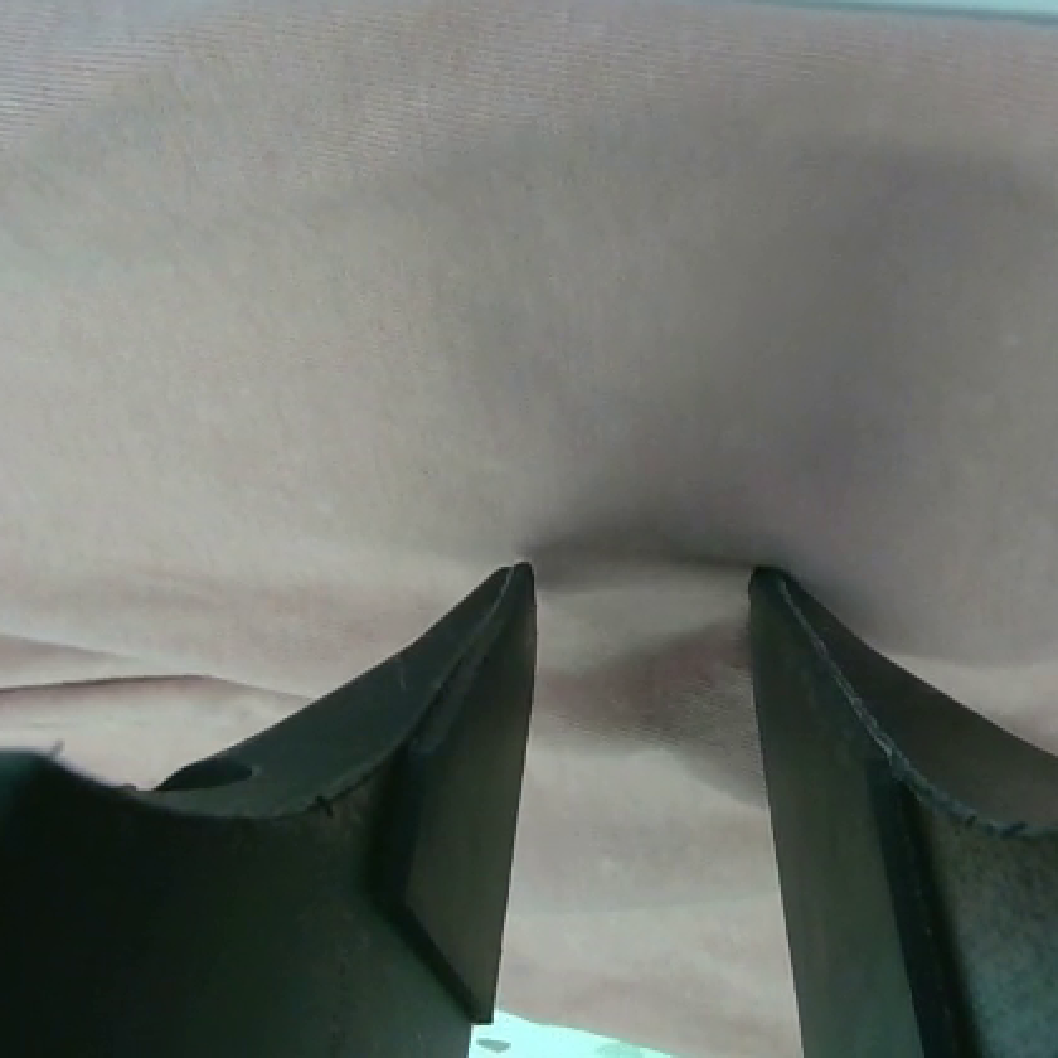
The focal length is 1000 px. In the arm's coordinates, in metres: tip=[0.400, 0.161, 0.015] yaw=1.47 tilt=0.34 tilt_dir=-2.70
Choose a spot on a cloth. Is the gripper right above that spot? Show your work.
Cloth: at (263, 313)
Spot straight below the gripper: (641, 585)
Gap right in the picture ≈ -0.052 m
Gap up in the picture ≈ 0.041 m
Picture right, in the arm's axes = (cos(yaw), sin(yaw)) = (cos(1.47), sin(1.47)) = (0.101, 0.995)
Picture up, in the arm's axes = (-sin(yaw), cos(yaw)) = (-0.995, 0.101)
Move = gap right × picture right + gap up × picture up = -0.052 × (0.101, 0.995) + 0.041 × (-0.995, 0.101) = (-0.046, -0.048) m
Target = tip + move = (0.400, 0.161) + (-0.046, -0.048) = (0.354, 0.113) m
Distance to move = √((-0.046)² + (-0.048)²) = 0.066 m
Lined up (within 0.02 m)? 0.066 ≥ 0.02, so no
